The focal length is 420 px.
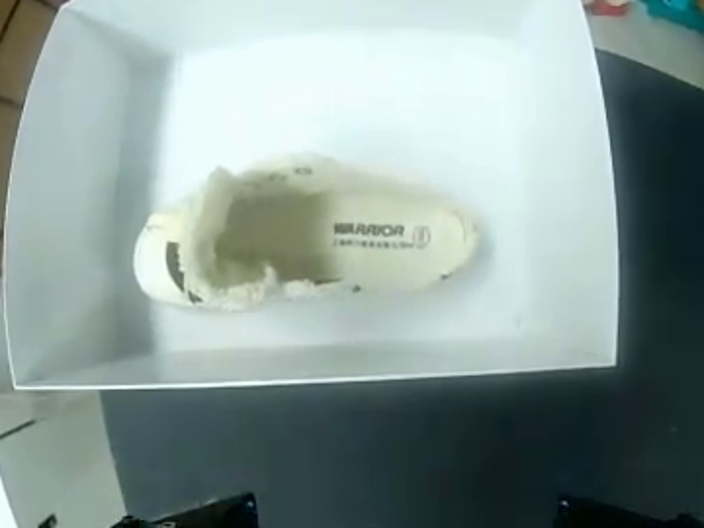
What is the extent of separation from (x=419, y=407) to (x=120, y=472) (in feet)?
1.012

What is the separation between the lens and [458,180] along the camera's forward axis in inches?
13.21

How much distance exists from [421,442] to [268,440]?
0.133m

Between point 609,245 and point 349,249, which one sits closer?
point 609,245

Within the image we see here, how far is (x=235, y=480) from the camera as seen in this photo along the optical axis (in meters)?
0.327

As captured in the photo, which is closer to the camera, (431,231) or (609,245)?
(609,245)

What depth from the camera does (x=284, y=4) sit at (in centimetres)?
31.5

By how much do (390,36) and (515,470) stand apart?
416 mm

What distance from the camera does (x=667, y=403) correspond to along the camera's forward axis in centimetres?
30.9

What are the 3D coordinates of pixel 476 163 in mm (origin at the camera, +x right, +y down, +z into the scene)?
(103, -89, 337)

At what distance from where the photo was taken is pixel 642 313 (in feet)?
1.088

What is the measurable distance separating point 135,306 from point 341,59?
0.941ft

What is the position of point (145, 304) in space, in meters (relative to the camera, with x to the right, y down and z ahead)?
(-0.184, 0.028, 0.337)

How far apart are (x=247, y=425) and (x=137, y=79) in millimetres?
358

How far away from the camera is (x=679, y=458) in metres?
0.294

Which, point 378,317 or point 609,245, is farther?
point 378,317

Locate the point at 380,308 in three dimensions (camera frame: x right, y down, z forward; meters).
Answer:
(0.023, 0.035, 0.328)

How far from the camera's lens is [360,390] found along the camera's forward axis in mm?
334

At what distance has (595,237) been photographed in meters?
0.229

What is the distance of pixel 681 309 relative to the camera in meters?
0.322

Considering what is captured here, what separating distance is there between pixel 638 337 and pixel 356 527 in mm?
324
